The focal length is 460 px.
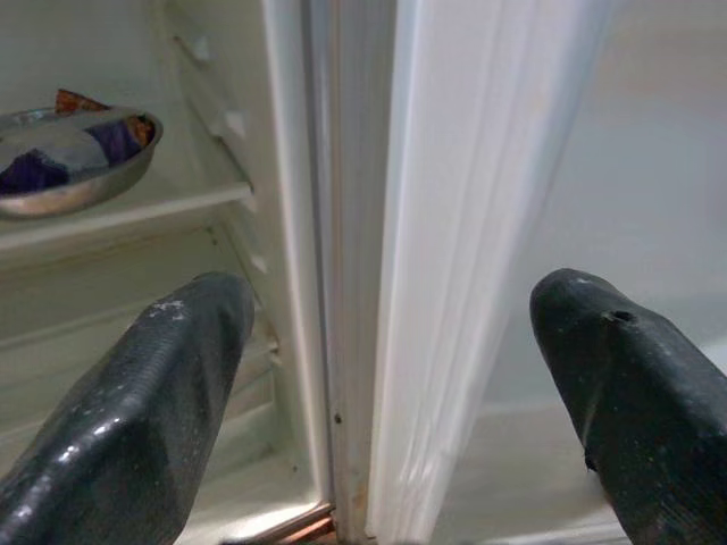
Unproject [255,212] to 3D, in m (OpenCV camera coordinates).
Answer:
(-0.088, -0.049, 0.368)

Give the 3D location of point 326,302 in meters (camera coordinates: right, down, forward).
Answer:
(-0.025, 0.019, 0.296)

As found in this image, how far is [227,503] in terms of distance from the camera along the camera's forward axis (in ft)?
1.88

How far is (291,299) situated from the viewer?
350mm

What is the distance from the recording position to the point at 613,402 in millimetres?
72

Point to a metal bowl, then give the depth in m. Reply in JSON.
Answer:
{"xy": [68, 160], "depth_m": 0.326}

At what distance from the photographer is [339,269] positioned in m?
0.27

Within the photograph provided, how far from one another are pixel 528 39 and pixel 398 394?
0.22 meters

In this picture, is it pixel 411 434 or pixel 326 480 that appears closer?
pixel 411 434

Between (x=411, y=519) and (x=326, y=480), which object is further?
(x=326, y=480)

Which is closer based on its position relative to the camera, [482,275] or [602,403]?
[602,403]

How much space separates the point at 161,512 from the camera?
6.4 cm

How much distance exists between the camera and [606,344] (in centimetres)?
7.4

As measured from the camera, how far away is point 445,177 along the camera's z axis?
0.551 feet

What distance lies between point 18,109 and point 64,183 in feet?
0.70

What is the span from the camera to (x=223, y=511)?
1.861 feet

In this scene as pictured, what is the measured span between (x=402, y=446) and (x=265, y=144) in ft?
0.73

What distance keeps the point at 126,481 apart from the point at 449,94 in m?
0.14
